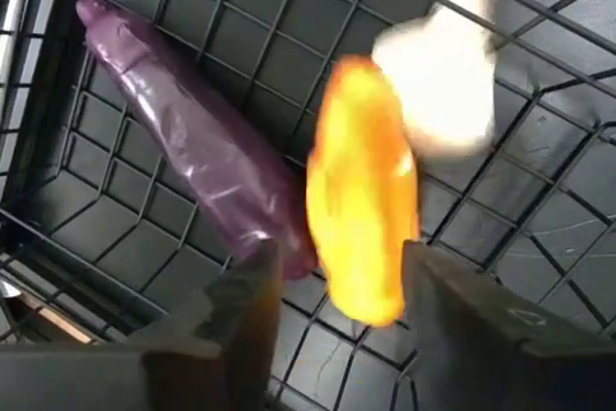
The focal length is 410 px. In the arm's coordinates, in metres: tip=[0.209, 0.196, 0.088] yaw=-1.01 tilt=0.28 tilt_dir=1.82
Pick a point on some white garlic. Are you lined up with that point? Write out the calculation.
White garlic: pixel (440, 84)
Spot straight below the gripper: (364, 209)
Error right in the picture: about 0.024 m
Error up in the picture: about 0.043 m
Picture right, in the arm's axes = (cos(yaw), sin(yaw)) = (cos(-1.01), sin(-1.01)) = (0.532, -0.847)
Picture up, in the arm's axes = (-sin(yaw), cos(yaw)) = (0.847, 0.532)
Move = error right * picture right + error up * picture up = 0.024 * (0.532, -0.847) + 0.043 * (0.847, 0.532) = (0.049, 0.003) m
Goal = tip + move = (0.209, 0.196) + (0.049, 0.003) = (0.258, 0.199) m
Distance to move = sqrt(0.049^2 + 0.003^2) = 0.049 m
Lined up (within 0.02 m)? 0.049 >= 0.02, so no
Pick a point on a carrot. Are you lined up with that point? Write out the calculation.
Carrot: pixel (367, 225)
Spot straight below the gripper: (364, 209)
Error right in the picture: about 0.001 m
Error up in the picture: about -0.006 m
Picture right, in the arm's axes = (cos(yaw), sin(yaw)) = (cos(-1.01), sin(-1.01)) = (0.532, -0.847)
Picture up, in the arm's axes = (-sin(yaw), cos(yaw)) = (0.847, 0.532)
Move = error right * picture right + error up * picture up = 0.001 * (0.532, -0.847) + (-0.006) * (0.847, 0.532) = (-0.005, -0.004) m
Goal = tip + move = (0.209, 0.196) + (-0.005, -0.004) = (0.204, 0.192) m
Distance to move = sqrt((-0.005)^2 + (-0.004)^2) = 0.006 m
Lined up (within 0.02 m)? 0.006 < 0.02, so yes
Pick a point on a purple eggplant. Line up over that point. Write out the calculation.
Purple eggplant: pixel (193, 157)
Spot straight below the gripper: (364, 209)
Error right in the picture: about -0.071 m
Error up in the picture: about 0.014 m
Picture right, in the arm's axes = (cos(yaw), sin(yaw)) = (cos(-1.01), sin(-1.01)) = (0.532, -0.847)
Picture up, in the arm's axes = (-sin(yaw), cos(yaw)) = (0.847, 0.532)
Move = error right * picture right + error up * picture up = -0.071 * (0.532, -0.847) + 0.014 * (0.847, 0.532) = (-0.026, 0.068) m
Goal = tip + move = (0.209, 0.196) + (-0.026, 0.068) = (0.183, 0.264) m
Distance to move = sqrt((-0.026)^2 + 0.068^2) = 0.073 m
Lined up before moving (within 0.02 m)? 0.073 >= 0.02, so no
